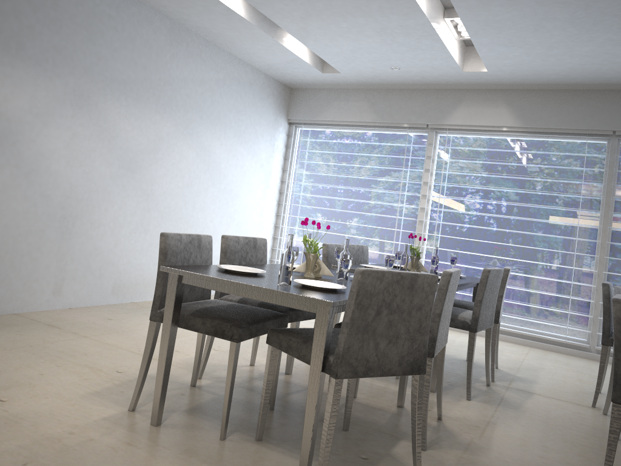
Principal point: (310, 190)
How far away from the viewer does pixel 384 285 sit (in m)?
1.86

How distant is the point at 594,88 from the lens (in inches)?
199

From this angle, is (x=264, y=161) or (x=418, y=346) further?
(x=264, y=161)

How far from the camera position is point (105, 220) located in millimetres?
4292

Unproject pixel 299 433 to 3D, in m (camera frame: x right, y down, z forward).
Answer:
(-0.04, 1.03, 2.27)

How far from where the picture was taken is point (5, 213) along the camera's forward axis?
3557 mm

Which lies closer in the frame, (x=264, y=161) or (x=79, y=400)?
(x=79, y=400)

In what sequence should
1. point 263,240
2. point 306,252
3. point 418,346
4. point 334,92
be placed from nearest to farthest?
point 418,346, point 306,252, point 263,240, point 334,92

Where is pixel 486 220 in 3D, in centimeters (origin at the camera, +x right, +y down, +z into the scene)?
(183, 31, 558)

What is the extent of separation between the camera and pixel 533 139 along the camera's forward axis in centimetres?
546

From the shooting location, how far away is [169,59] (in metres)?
4.76

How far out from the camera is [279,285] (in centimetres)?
205

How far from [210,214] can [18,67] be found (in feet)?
7.82

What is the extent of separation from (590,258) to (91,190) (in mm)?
4507

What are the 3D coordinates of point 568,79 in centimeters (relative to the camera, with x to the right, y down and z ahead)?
(237, -102, 492)

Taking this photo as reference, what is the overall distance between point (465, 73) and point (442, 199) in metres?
1.39

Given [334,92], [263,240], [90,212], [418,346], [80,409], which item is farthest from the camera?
[334,92]

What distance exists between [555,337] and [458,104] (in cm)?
250

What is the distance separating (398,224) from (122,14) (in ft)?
11.5

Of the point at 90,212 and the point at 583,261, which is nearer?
the point at 90,212

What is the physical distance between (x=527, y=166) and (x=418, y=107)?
1.30m

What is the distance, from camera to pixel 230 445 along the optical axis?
206 centimetres

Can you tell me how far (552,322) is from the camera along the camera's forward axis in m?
5.19
